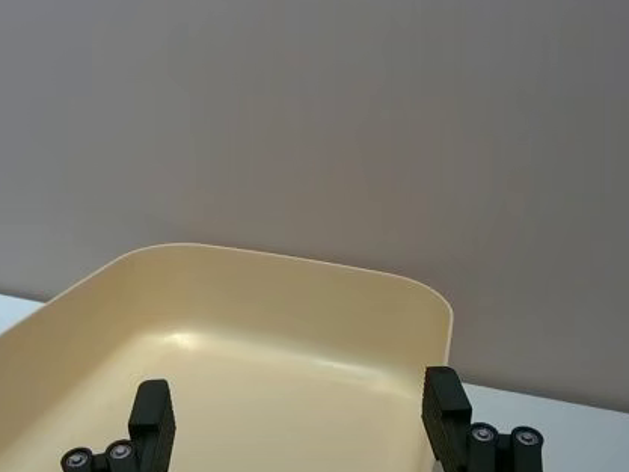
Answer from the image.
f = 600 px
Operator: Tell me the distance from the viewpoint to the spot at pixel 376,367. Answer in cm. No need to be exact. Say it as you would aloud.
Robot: forty-four centimetres
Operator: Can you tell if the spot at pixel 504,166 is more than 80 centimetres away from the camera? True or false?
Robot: false
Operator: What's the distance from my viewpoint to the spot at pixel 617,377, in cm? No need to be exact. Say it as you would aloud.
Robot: forty-three centimetres
